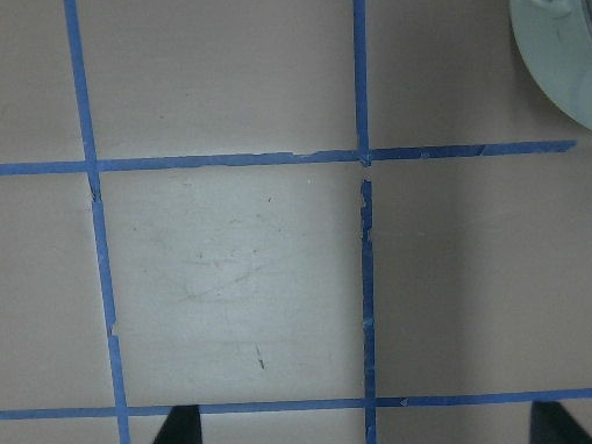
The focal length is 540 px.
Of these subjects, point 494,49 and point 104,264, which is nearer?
point 494,49

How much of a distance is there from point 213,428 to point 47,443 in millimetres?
164

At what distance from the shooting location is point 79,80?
46.4 cm

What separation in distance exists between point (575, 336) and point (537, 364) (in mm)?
43

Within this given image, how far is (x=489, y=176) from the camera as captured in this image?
18.33 inches

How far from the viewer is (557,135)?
0.456m

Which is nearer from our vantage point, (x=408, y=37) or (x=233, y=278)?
(x=408, y=37)

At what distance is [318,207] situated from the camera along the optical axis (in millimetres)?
478

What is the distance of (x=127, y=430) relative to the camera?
0.531 meters

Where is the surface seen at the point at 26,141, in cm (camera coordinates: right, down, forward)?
(-23.3, -7.0, 47.6)

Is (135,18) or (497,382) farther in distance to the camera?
(497,382)

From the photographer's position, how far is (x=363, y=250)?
1.588ft

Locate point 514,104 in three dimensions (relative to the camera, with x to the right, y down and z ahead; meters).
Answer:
(0.186, -0.101, 0.452)

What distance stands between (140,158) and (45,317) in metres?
0.176

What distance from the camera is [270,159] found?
0.470 m

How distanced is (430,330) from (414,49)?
0.827 feet

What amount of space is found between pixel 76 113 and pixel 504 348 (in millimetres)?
438

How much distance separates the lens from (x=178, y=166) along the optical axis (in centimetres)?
47.5

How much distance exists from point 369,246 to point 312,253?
52 millimetres

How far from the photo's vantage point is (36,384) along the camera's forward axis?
0.524 meters

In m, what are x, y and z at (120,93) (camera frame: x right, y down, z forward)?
(-0.149, -0.109, 0.465)

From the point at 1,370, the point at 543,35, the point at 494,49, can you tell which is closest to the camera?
the point at 543,35

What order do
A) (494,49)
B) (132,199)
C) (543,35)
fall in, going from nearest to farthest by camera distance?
1. (543,35)
2. (494,49)
3. (132,199)
